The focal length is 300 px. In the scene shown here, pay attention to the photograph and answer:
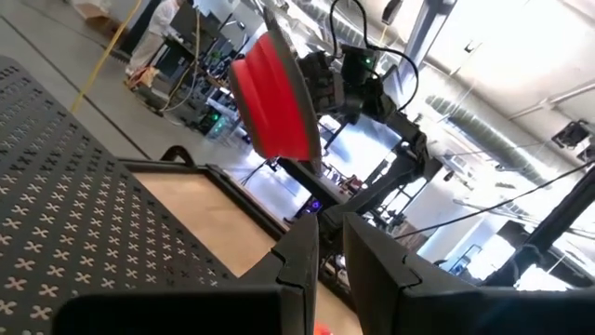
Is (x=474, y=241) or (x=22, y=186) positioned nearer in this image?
(x=22, y=186)

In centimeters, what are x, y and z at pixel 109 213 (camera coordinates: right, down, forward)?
(-12.0, 2.7, 18.7)

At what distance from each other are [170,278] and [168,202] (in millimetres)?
412

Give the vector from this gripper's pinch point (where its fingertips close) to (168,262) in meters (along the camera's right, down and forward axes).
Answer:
(-0.093, 0.039, 0.079)

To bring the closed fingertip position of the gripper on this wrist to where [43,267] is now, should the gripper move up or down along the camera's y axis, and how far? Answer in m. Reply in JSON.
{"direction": "down", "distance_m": 0.023}

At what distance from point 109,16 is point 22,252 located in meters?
6.919

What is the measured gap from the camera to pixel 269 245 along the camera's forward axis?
0.716 m

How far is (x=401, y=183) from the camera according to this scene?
777mm

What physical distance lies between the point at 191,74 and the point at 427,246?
4.837 metres

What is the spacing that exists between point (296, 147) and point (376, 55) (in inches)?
11.48

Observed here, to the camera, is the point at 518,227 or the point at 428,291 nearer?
the point at 428,291

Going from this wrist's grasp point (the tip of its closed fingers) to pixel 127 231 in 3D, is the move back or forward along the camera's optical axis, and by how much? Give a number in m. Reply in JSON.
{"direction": "forward", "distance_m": 0.077}

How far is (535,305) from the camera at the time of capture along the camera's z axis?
0.035 metres

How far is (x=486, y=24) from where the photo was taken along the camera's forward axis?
10.007 ft

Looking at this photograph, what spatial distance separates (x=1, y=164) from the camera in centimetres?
15.9

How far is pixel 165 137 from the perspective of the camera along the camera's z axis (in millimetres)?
3657

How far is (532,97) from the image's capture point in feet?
11.433

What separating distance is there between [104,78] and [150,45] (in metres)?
0.839

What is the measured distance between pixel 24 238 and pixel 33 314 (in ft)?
0.132

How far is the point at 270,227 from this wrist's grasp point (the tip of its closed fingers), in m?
0.695

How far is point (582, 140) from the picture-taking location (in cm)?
328.2

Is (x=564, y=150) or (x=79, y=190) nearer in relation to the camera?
(x=79, y=190)

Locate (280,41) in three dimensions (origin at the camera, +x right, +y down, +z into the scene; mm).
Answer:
(-23, -153, 356)

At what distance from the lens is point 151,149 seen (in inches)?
120.00

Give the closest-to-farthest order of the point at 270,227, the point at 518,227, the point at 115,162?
1. the point at 115,162
2. the point at 270,227
3. the point at 518,227

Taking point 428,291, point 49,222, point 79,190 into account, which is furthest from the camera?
point 79,190

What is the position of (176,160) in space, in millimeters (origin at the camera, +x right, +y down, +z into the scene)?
(-310, -25, 753)
